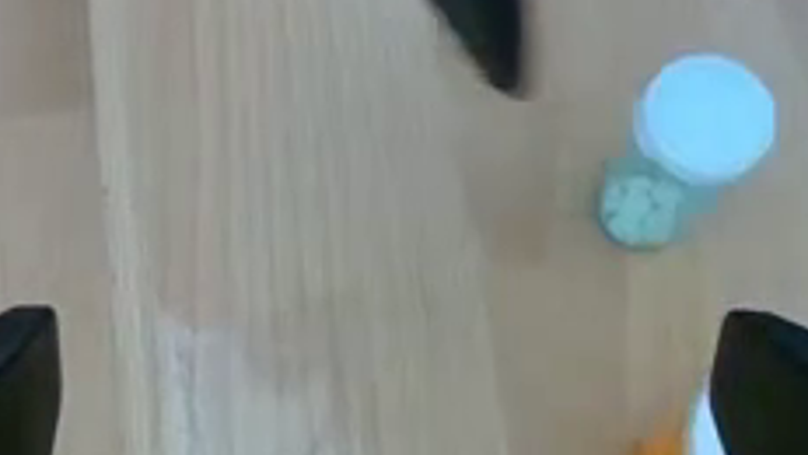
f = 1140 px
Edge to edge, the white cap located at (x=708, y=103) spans 26 mm.
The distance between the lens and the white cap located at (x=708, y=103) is 232 mm.
